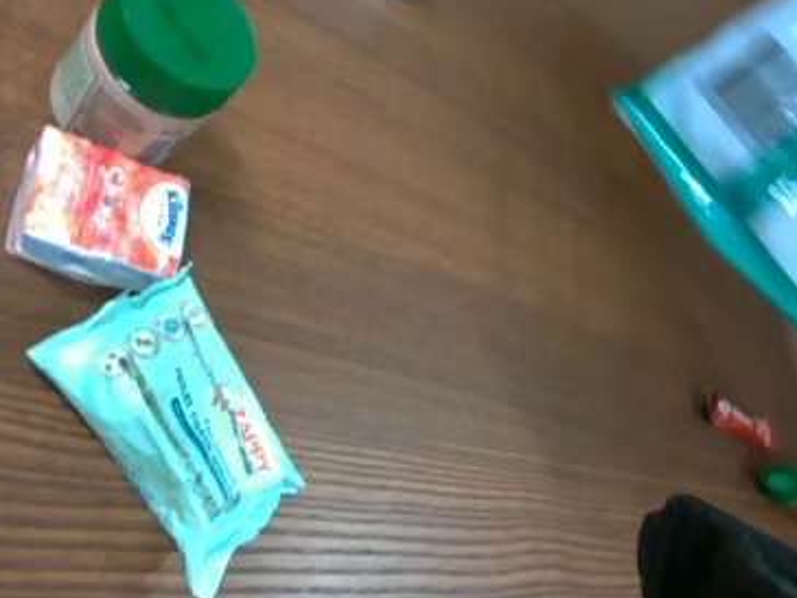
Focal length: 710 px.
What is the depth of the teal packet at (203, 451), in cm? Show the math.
Physical size ≈ 11.7 cm
Edges: (105, 308), (259, 532)
Size in the image = √((259 - 105)² + (532 - 308)²) = 272 px
Distance from the camera = focal length · physical size / size in the image = 710 · 11.7 / 272 = 30.5 cm
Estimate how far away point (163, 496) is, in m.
0.292
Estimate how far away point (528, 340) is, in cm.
52.7
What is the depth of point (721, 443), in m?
0.670
